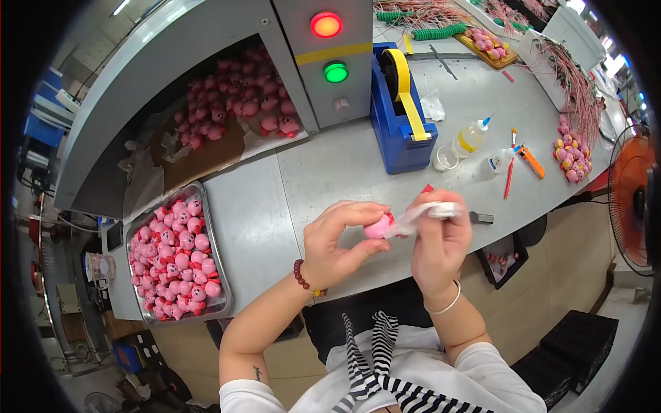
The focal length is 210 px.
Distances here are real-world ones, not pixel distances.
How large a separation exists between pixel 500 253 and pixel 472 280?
24.4cm

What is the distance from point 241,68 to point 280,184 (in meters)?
0.293

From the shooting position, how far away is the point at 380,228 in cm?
20.2

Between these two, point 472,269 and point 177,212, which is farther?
point 472,269

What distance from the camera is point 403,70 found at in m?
0.212

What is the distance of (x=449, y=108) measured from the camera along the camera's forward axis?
0.327 m

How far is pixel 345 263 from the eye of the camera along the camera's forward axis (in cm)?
21.4

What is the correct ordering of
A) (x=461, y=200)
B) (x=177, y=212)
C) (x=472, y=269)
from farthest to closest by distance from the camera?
1. (x=472, y=269)
2. (x=177, y=212)
3. (x=461, y=200)

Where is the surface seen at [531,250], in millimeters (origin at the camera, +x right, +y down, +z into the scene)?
(1144, 200, 841)

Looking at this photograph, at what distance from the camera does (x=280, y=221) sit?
326 mm

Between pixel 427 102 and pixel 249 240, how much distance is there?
40.0cm

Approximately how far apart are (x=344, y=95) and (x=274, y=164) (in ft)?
0.536

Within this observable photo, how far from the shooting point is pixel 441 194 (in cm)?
17.6

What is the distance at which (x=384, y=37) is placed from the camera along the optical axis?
363 millimetres

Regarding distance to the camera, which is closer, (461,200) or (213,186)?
(461,200)

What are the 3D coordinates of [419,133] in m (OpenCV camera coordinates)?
(0.096, -0.098, 0.222)

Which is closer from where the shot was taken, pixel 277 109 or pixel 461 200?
pixel 461 200

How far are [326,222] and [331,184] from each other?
0.470 feet

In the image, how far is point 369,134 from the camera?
13.02 inches

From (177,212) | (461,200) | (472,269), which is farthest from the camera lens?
(472,269)

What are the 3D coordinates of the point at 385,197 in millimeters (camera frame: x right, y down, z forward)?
(72, -29, 317)

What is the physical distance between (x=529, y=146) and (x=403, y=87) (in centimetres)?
33.5

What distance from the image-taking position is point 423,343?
1.188 ft
